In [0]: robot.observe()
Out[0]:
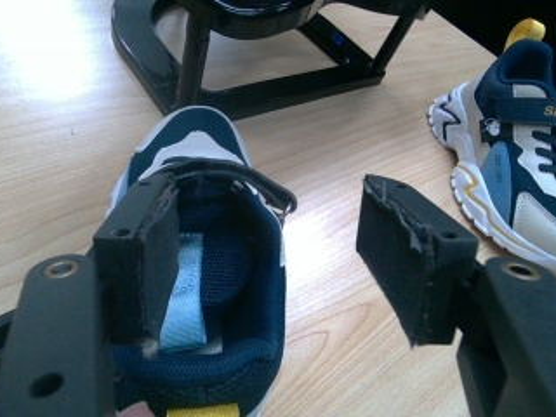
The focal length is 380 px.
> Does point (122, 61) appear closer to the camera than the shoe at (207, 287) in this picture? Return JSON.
{"estimate": false}
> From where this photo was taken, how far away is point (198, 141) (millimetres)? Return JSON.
{"estimate_mm": 224}
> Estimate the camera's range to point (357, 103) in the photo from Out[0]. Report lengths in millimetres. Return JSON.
{"estimate_mm": 400}
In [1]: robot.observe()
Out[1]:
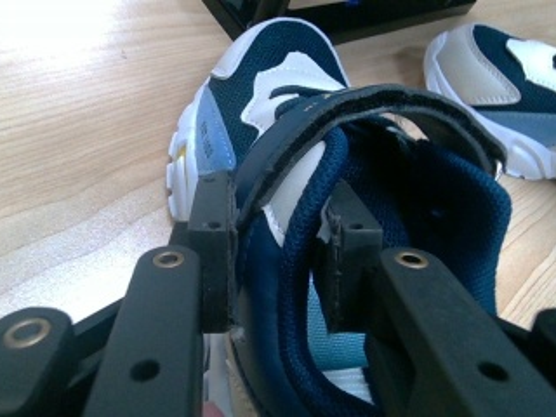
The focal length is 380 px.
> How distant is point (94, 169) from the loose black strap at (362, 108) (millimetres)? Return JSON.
{"estimate_mm": 128}
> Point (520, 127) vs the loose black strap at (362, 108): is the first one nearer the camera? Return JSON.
{"estimate": false}
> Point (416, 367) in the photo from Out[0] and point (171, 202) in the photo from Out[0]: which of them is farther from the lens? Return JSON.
{"estimate": "point (416, 367) in the photo from Out[0]"}
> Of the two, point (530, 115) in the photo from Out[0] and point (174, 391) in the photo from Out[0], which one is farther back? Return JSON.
{"estimate": "point (530, 115) in the photo from Out[0]"}
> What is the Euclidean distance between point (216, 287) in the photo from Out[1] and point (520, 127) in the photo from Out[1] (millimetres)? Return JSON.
{"estimate_mm": 246}
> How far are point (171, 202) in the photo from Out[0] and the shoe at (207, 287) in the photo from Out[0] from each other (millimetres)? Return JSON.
{"estimate_mm": 77}
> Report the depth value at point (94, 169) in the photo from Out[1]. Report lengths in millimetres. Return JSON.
{"estimate_mm": 164}
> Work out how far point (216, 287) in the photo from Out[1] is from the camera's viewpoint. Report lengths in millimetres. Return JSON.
{"estimate_mm": 80}
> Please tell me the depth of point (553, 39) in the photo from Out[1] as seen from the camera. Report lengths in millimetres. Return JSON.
{"estimate_mm": 412}
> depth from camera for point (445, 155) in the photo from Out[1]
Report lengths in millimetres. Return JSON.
{"estimate_mm": 101}
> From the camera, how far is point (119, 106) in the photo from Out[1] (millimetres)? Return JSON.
{"estimate_mm": 184}
